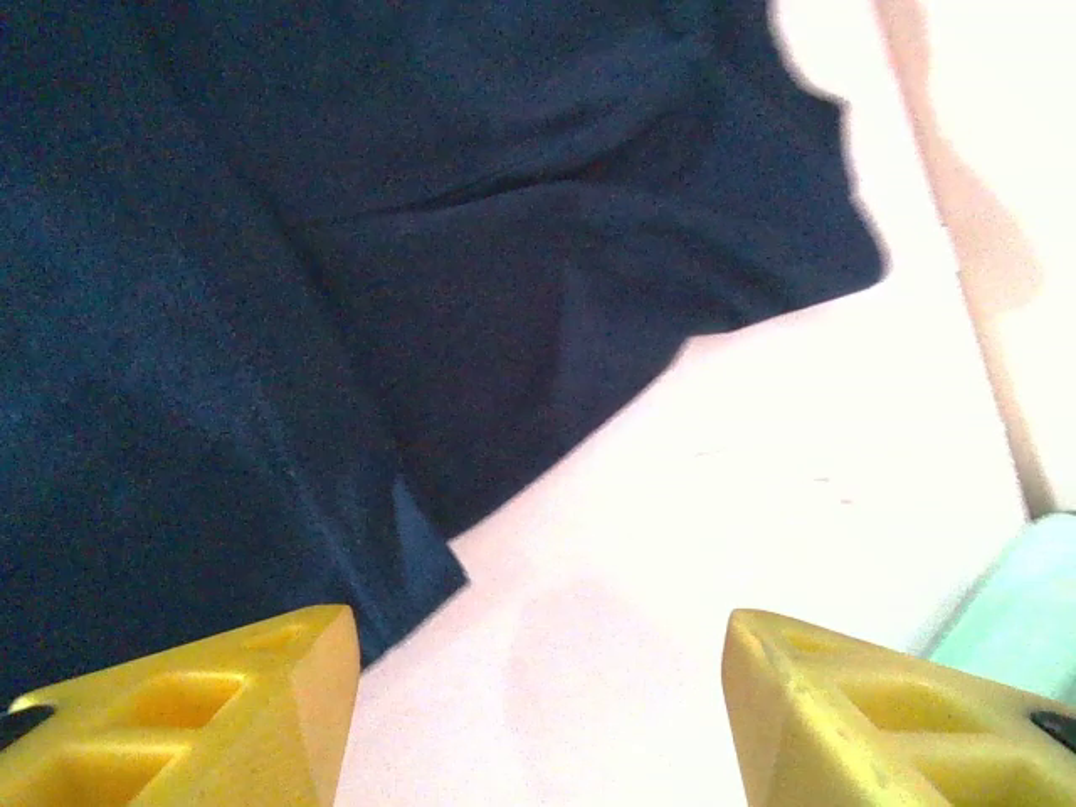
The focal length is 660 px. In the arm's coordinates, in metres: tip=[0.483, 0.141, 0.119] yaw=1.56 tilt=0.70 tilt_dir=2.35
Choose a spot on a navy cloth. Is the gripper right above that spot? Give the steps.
Navy cloth: pixel (345, 256)
Where the gripper would land: (376, 540)
Error right in the picture ≈ -0.010 m
Error up in the picture ≈ 0.068 m
Picture right, in the arm's axes = (cos(yaw), sin(yaw)) = (cos(1.56), sin(1.56)) = (0.011, 1.000)
Picture up, in the arm's axes = (-sin(yaw), cos(yaw)) = (-1.000, 0.011)
Move = error right × picture right + error up × picture up = -0.010 × (0.011, 1.000) + 0.068 × (-1.000, 0.011) = (-0.068, -0.009) m
Target = tip + move = (0.483, 0.141) + (-0.068, -0.009) = (0.415, 0.132) m
Distance to move = √((-0.068)² + (-0.009)²) = 0.069 m
Lined up (within 0.02 m)? 0.069 ≥ 0.02, so no
